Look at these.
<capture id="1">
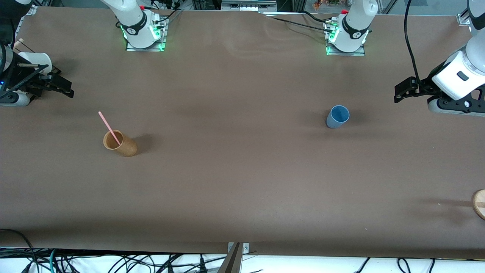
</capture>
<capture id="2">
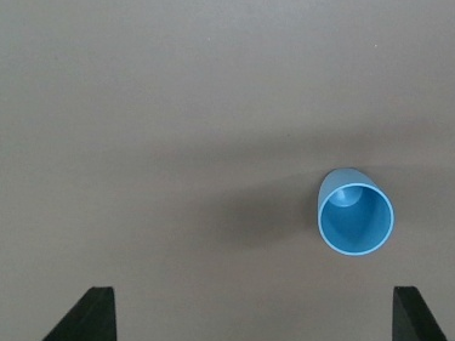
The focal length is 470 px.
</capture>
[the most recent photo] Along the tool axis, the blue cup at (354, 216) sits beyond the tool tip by 0.392m.
